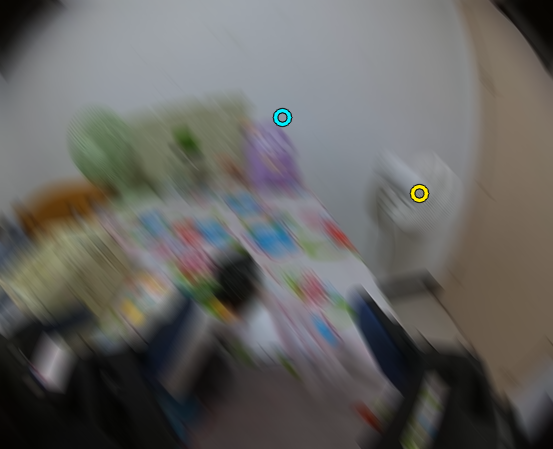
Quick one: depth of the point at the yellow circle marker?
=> About 54.3 cm.
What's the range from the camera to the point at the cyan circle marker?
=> About 60.3 cm.
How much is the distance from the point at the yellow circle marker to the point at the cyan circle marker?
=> About 49.0 cm.
